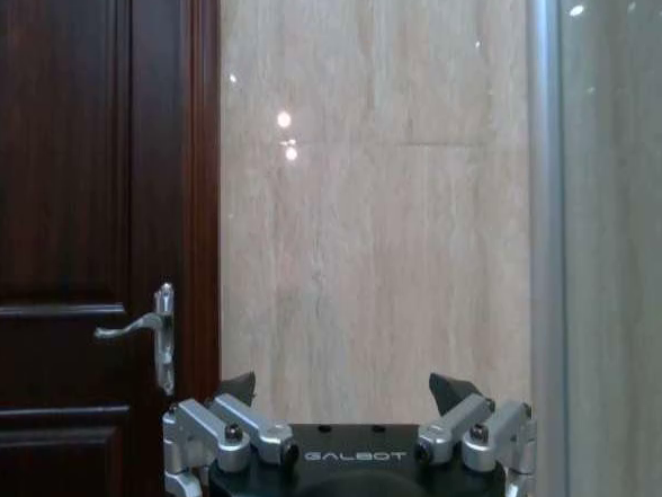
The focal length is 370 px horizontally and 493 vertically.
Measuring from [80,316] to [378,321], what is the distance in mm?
548

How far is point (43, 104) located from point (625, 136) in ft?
3.391

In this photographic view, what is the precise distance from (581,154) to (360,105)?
0.364 meters

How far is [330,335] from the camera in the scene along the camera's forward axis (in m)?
0.596

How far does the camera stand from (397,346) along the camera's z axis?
1.979ft

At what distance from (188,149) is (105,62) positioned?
0.269 metres

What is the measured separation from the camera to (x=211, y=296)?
1.850 ft

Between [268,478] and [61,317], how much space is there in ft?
2.386

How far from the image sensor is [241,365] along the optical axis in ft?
1.919

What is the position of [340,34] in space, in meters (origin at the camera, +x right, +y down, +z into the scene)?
(0.015, -0.266, 0.618)

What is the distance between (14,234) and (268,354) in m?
0.512

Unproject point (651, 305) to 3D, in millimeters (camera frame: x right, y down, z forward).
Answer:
(536, 72, 621)

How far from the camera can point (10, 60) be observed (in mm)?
673

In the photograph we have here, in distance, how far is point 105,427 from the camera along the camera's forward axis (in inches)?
26.19

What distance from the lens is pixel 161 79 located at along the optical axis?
69.1 cm

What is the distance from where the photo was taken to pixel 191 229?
0.571 m

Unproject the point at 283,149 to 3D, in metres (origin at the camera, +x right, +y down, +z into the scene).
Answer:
(-0.079, -0.121, 0.603)

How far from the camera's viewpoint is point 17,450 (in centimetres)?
65.3
